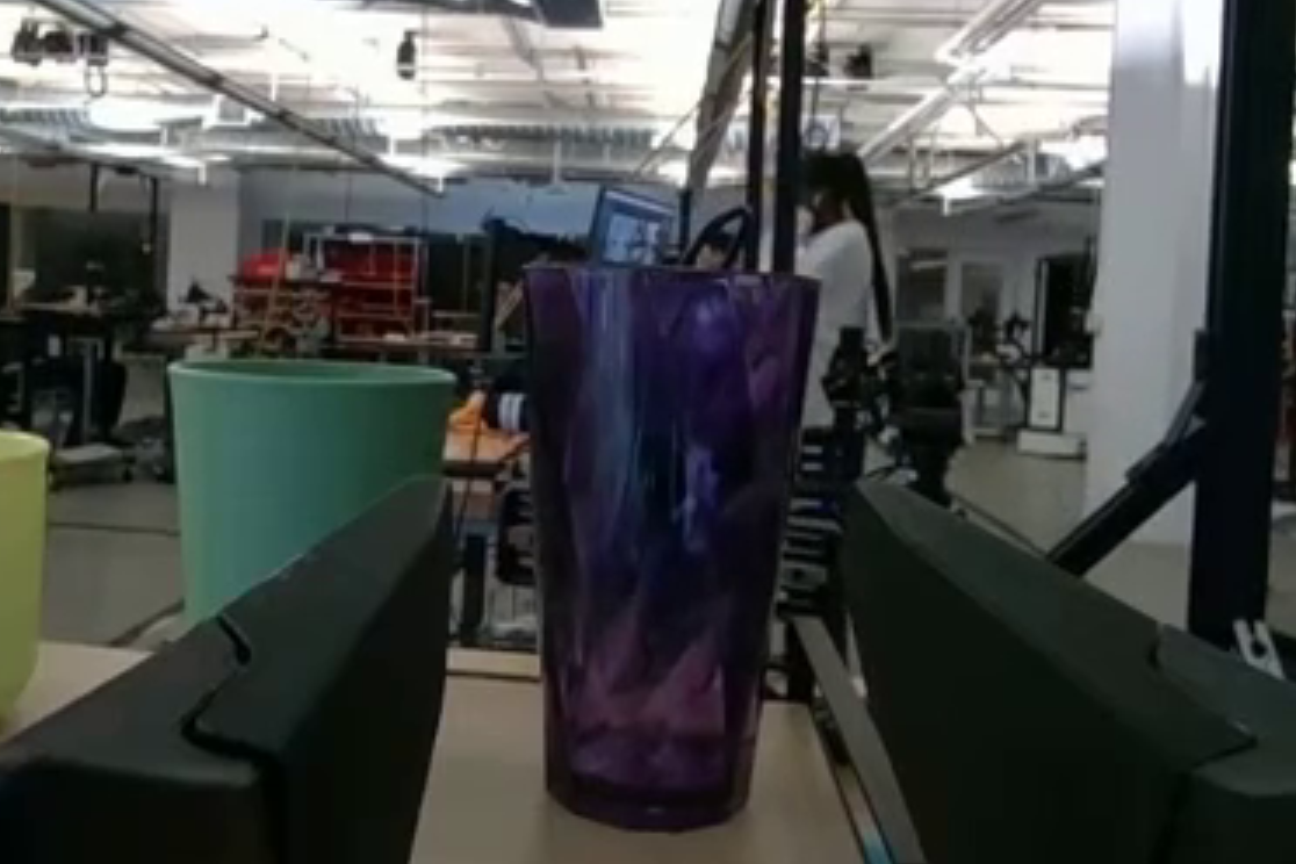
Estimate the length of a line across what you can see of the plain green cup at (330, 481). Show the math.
Actual span ≈ 7.3 cm
Edge pixels: (180, 493), (437, 474)
Span in pixels = √((437 - 180)² + (493 - 474)²) = 258 px
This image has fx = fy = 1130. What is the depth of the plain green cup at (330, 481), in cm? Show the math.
Depth = focal length · actual span / span in pixels = 1130 · 7.3 / 258 = 32.0 cm
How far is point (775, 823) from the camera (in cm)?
31.7
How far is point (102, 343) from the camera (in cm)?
537.1
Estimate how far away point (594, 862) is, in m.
0.291
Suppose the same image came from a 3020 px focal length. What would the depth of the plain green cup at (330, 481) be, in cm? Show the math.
Depth = focal length · actual span / span in pixels = 3020 · 7.3 / 258 = 85.4 cm
